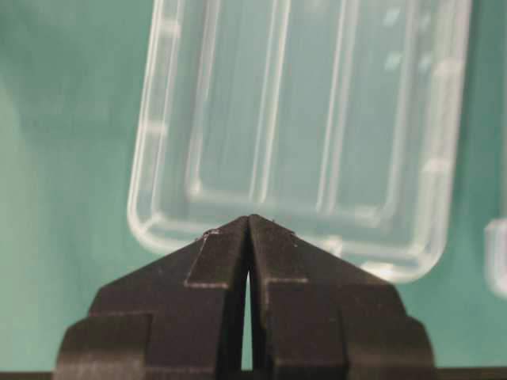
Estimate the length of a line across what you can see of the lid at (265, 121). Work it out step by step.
Actual span: about 19.8 cm
Edges: (141, 108), (455, 143)
Apparent span = sqrt((455 - 141)^2 + (143 - 108)^2) = 316 px
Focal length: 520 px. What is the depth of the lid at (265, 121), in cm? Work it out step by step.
Distance from the camera = focal length * actual span / apparent span = 520 * 19.8 / 316 = 32.6 cm
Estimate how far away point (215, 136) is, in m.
0.320
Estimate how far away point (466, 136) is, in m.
0.331
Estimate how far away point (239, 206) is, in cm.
31.9
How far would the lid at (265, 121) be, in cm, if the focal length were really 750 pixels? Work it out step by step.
Distance from the camera = focal length * actual span / apparent span = 750 * 19.8 / 316 = 47.0 cm
